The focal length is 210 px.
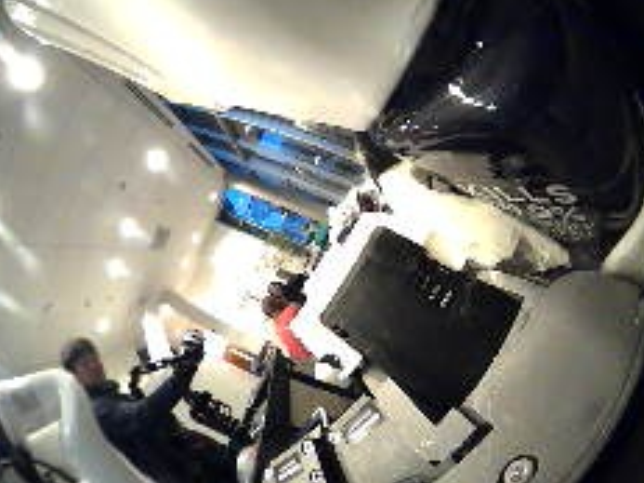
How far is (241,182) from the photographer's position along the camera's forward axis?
229.20 inches

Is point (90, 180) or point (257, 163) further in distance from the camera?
point (257, 163)

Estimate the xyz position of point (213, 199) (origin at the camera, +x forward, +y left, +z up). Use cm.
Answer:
(594.5, 335.2, 131.7)

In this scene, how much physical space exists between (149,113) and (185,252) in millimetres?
3844

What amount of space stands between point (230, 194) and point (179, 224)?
7.329 ft

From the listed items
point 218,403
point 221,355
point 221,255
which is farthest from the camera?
point 221,255

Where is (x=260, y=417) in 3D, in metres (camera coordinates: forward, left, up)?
(0.695, 0.219, -0.736)

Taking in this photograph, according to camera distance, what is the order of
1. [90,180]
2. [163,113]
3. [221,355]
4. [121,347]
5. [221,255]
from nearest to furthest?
[90,180] → [163,113] → [121,347] → [221,355] → [221,255]

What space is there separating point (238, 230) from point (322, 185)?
3.009 meters

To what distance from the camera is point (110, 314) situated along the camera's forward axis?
9.288 ft

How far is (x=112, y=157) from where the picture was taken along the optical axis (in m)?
2.205

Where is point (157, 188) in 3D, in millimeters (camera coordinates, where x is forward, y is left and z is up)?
(3503, 3401, 1123)

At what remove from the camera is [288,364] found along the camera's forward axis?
1.076m

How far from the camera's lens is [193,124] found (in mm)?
3759

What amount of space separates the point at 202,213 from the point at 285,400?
6.039 m

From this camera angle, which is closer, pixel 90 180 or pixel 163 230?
pixel 90 180

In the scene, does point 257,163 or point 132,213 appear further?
point 257,163

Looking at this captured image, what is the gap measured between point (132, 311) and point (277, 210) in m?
4.906

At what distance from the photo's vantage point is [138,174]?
2.877m

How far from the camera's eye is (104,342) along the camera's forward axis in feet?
8.829

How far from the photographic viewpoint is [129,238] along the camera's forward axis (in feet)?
10.124

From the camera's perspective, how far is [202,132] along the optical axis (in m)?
3.901

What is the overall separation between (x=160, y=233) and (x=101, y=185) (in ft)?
6.446
